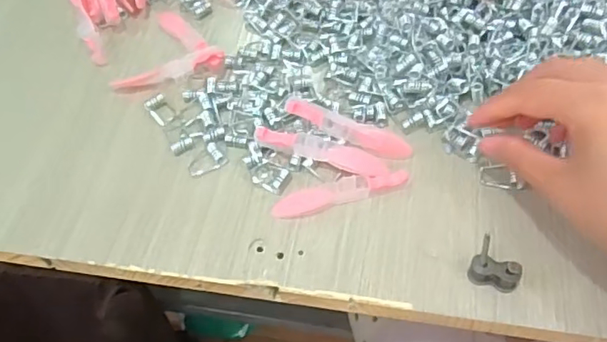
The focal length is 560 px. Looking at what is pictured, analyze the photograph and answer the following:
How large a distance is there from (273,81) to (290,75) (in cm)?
1.2

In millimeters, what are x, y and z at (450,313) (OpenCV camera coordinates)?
(73, 70, 276)

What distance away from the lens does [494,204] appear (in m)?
0.308

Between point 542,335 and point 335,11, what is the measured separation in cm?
24.6

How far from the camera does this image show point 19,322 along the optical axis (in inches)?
41.81

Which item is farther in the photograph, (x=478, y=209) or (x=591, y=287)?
(x=478, y=209)

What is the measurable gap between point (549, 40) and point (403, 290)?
179 millimetres

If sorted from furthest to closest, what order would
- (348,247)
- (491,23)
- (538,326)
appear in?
(491,23)
(348,247)
(538,326)

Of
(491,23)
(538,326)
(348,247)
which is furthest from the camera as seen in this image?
(491,23)

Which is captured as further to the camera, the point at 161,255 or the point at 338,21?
the point at 338,21

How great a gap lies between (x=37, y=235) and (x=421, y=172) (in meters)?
0.223

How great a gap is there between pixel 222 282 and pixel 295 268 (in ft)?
0.128

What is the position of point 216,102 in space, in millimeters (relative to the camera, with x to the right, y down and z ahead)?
(-56, -43, 354)

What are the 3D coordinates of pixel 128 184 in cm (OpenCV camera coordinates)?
(-10.5, 0.8, 33.6)

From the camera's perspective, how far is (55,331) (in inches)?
44.56

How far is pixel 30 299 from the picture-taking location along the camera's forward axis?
1.077 m

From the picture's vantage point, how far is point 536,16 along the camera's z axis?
350mm

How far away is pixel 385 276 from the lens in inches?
11.38

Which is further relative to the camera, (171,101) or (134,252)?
(171,101)

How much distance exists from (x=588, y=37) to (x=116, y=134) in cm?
29.9

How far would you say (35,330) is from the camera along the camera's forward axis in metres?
1.090

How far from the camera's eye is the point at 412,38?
363 millimetres

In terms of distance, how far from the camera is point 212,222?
12.39 inches
